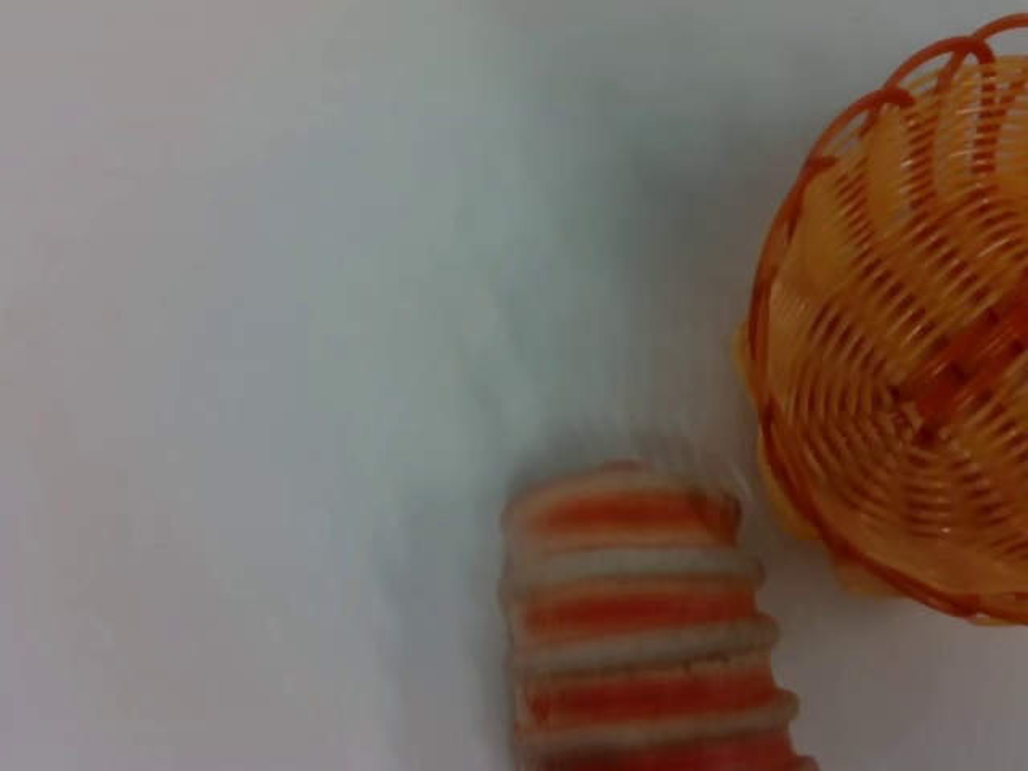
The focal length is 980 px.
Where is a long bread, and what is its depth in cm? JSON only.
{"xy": [641, 643], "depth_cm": 19.1}
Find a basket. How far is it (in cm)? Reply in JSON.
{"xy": [916, 355], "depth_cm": 25.2}
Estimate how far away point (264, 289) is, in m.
0.238
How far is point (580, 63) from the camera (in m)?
0.282
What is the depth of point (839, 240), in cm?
24.8
